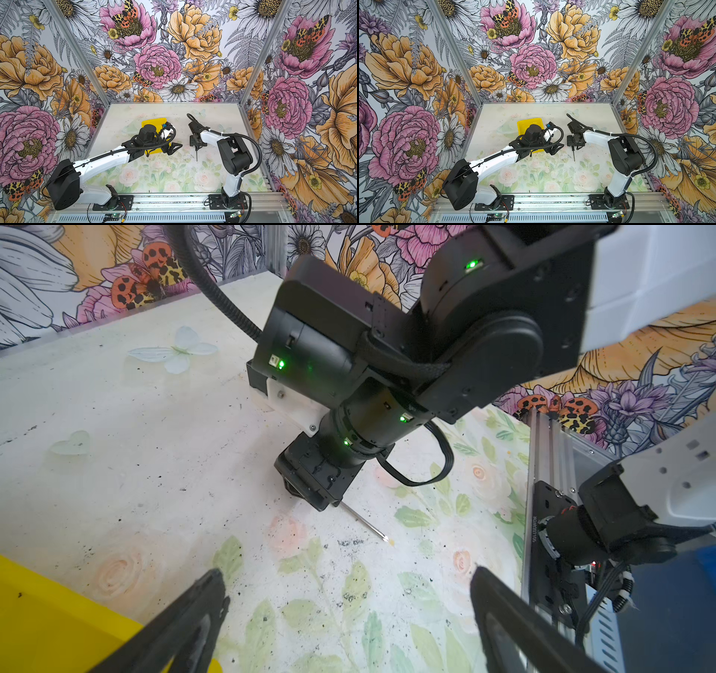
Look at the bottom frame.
### Does the TCP fall short of the screwdriver shaft seen at column 365, row 523 after 10 centimetres along its heading? Return a boolean.
true

### How much left-right adjustment before the fingers are lined up with the screwdriver shaft seen at column 365, row 523?
2.2 centimetres right

